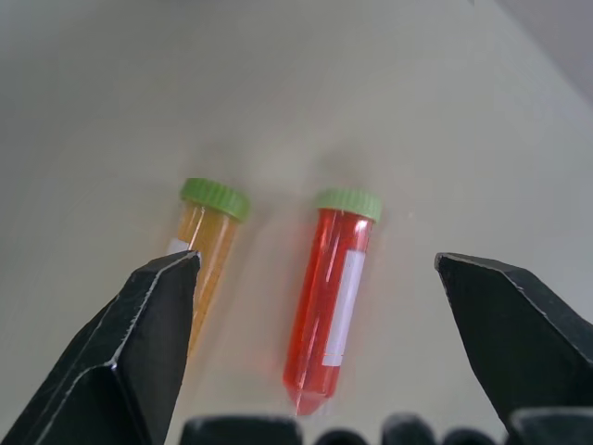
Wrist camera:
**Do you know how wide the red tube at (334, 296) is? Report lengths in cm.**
2.8cm

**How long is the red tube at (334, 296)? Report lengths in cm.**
12.1cm

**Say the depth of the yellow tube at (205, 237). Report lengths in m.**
0.178m

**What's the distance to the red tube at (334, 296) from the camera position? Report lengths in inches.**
7.3in

